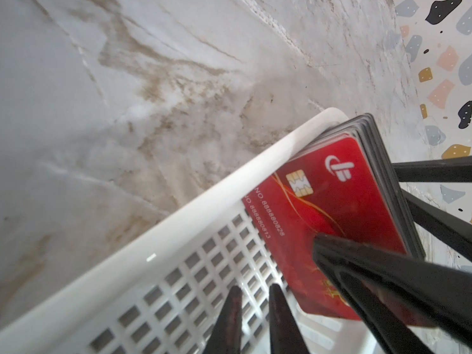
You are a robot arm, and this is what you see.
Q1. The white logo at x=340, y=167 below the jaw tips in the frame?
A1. no

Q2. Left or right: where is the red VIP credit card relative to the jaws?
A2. right

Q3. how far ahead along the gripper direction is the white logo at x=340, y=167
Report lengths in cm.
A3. 0.8 centimetres

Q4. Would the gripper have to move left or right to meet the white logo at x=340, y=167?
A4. right

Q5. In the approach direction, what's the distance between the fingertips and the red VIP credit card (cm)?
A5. 0.9 centimetres

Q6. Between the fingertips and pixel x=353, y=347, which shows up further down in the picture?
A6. pixel x=353, y=347

